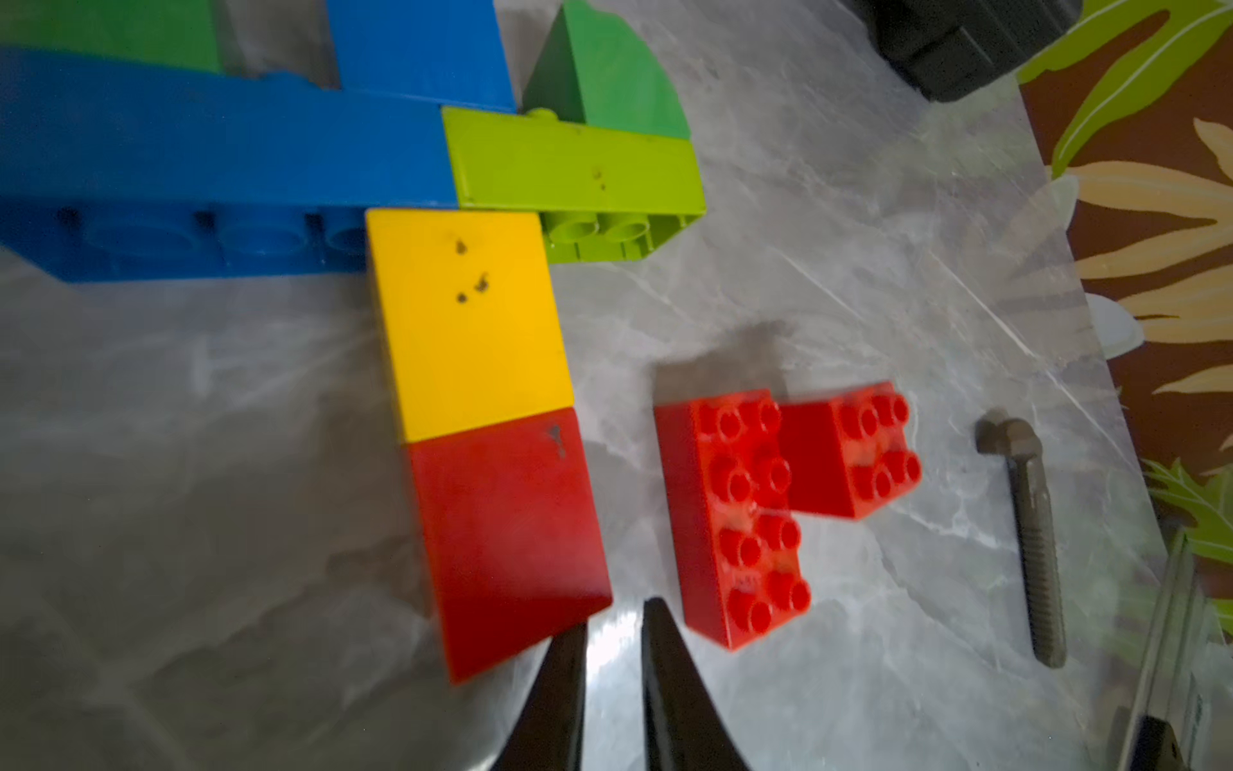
To reach the horizontal middle of the picture, the blue brick @ <421, 49> must slide right.
Toward the yellow brick @ <460, 266>, the green brick @ <601, 81> must move in the image in this vertical direction: down.
